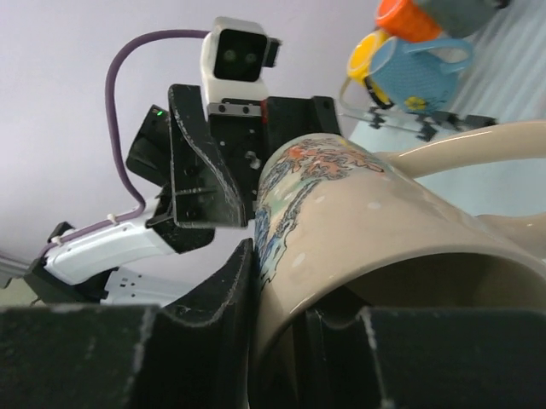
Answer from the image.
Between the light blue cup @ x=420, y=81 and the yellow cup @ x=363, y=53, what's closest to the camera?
the light blue cup
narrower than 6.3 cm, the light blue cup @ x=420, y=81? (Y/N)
N
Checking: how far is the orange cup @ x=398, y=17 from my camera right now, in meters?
0.508 m
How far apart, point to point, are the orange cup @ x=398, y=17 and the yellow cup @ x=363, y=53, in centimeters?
7.1 cm
